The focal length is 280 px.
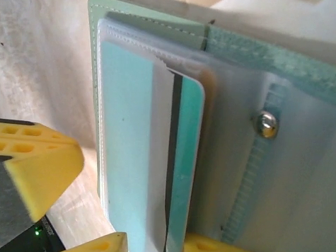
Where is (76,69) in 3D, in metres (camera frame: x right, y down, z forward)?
(-0.050, -0.031, 0.151)

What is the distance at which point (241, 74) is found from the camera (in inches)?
2.62

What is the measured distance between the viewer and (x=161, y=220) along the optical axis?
0.090 meters

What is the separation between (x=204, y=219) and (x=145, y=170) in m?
0.025

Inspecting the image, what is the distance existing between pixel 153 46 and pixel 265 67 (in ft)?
0.102

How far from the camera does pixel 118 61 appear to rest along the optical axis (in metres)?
0.092

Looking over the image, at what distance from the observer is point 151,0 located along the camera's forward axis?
0.292 feet

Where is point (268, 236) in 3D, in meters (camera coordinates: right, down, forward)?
(0.027, 0.030, 0.075)

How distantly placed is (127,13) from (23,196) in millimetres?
95

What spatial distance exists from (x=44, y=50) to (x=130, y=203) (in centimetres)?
13.3

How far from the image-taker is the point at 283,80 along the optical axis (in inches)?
2.41

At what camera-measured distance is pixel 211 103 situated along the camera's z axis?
7.3 centimetres

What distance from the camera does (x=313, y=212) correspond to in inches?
2.51

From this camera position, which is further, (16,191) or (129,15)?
(16,191)

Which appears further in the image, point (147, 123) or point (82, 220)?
point (82, 220)

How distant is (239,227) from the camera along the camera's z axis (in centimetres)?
8.0

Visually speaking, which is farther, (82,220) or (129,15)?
(82,220)

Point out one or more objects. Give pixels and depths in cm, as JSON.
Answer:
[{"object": "teal card", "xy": [189, 145], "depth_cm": 7.1}]
